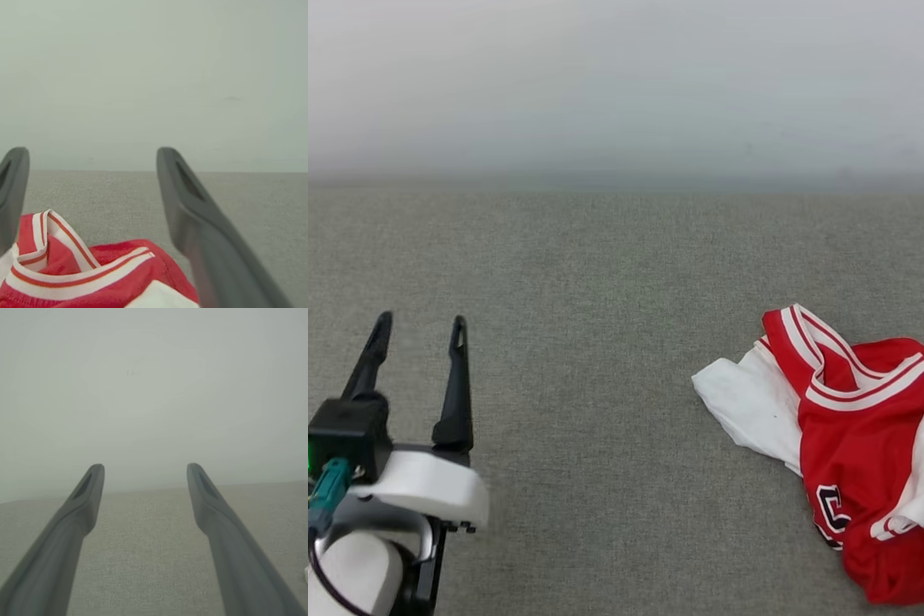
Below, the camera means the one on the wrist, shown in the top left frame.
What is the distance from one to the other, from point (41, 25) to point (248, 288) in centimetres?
59.8

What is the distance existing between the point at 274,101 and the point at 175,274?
17.93 inches

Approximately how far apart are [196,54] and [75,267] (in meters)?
0.45

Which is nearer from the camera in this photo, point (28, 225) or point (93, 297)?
point (93, 297)

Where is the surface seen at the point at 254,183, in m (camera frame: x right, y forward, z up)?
(0.133, 0.473, -0.040)

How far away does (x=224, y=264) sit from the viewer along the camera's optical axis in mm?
73

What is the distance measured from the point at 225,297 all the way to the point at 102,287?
189 mm

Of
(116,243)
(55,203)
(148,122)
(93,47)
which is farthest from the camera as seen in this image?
(148,122)

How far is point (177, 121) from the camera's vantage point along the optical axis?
639 millimetres

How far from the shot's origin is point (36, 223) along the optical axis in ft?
1.00

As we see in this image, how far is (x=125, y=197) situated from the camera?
0.42 meters

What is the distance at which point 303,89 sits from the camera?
0.62 meters

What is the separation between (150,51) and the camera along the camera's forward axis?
0.59m

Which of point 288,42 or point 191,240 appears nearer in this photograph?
point 191,240

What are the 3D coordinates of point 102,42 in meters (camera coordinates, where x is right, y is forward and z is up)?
(-0.093, 0.576, 0.204)

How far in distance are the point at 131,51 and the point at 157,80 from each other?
0.07 metres

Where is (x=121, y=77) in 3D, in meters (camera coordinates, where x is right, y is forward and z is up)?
(-0.060, 0.602, 0.145)

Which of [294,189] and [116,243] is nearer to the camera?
[116,243]

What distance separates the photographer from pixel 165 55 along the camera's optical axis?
1.937ft

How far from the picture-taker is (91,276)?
242 mm

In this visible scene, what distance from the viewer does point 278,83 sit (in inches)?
24.35

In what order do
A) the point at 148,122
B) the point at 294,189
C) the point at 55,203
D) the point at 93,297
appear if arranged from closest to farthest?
the point at 93,297 → the point at 55,203 → the point at 294,189 → the point at 148,122

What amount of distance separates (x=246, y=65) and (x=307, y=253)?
14.29 inches
